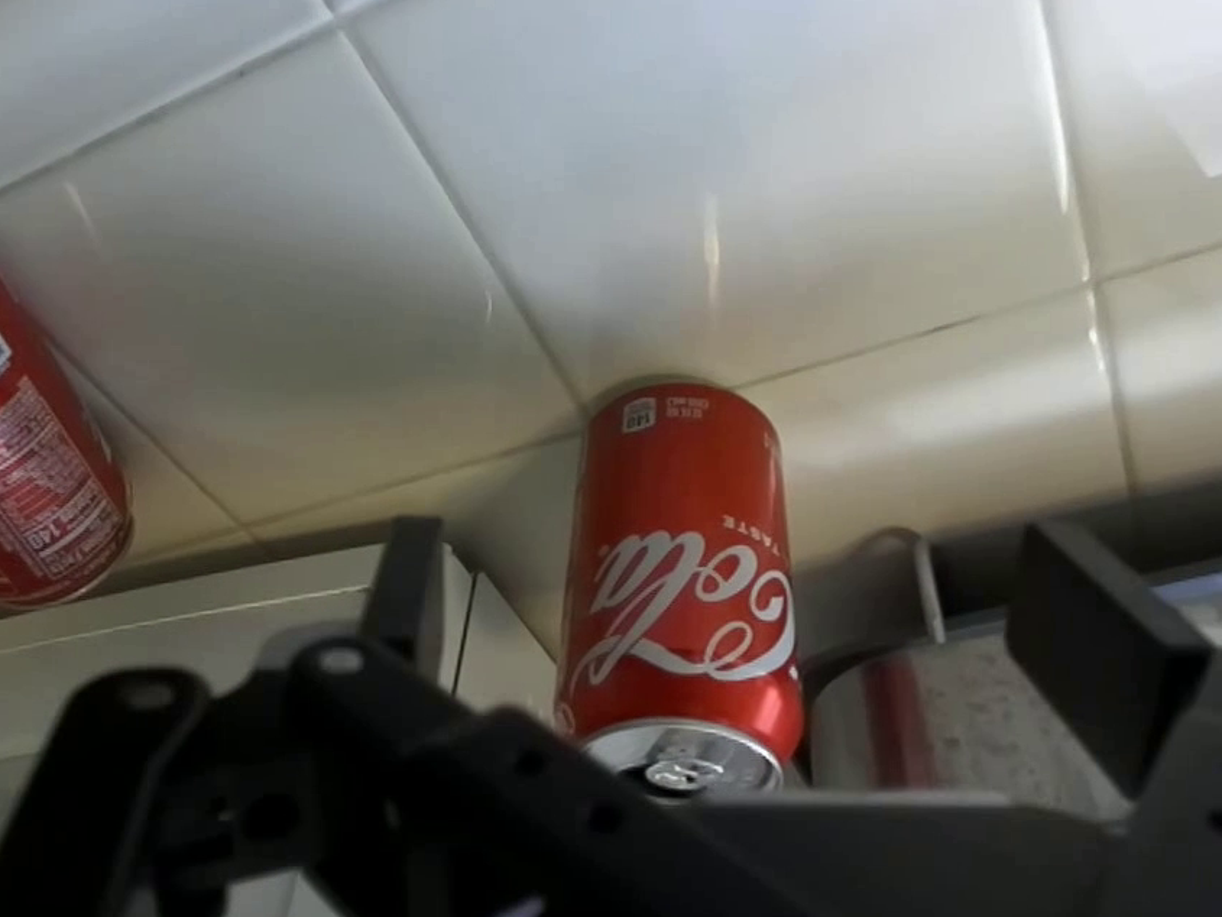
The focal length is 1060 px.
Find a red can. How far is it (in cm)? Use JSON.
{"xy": [681, 710], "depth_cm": 25.5}
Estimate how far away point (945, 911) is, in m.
0.083
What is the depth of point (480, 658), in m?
0.376
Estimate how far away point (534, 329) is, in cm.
32.8
